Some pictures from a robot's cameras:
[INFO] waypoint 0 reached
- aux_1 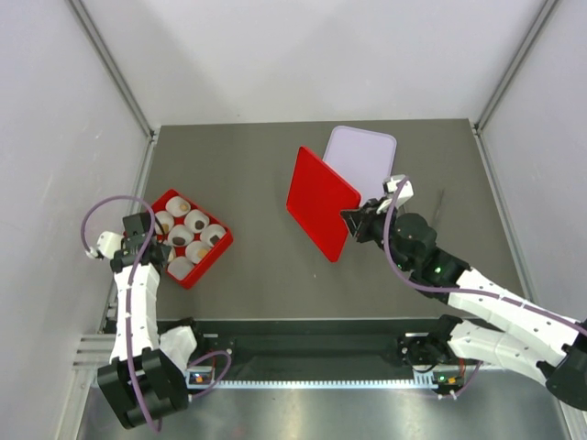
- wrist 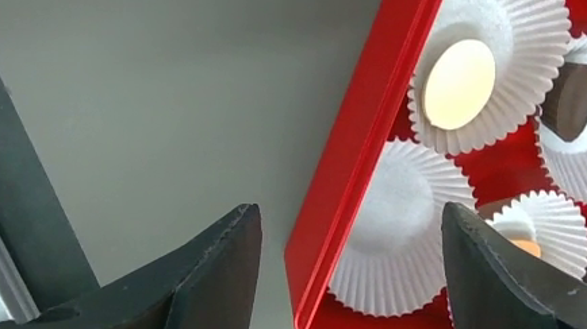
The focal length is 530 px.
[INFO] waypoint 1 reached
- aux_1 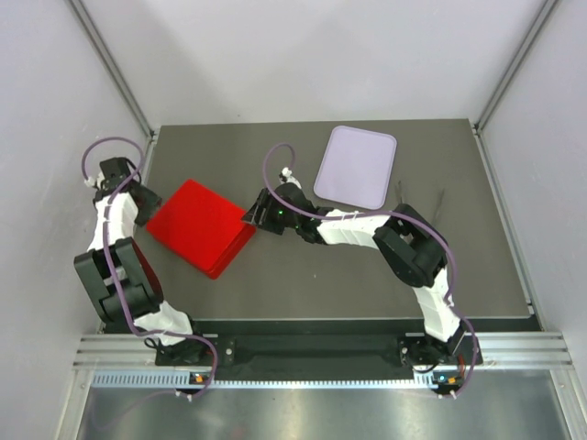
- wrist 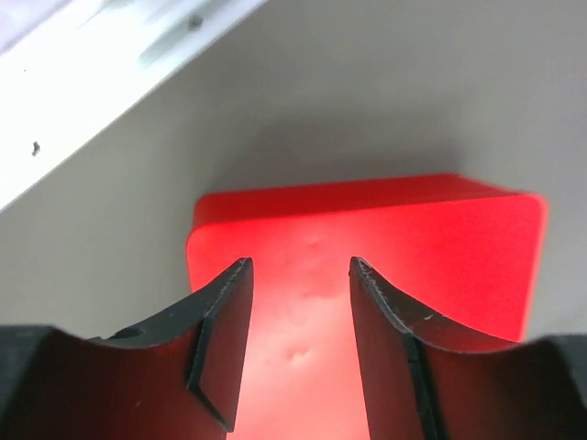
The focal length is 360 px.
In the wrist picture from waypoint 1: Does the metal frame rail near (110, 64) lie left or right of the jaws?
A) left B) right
A
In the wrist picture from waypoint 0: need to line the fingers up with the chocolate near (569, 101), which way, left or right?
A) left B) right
B
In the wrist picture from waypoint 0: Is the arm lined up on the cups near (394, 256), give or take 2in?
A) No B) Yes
A
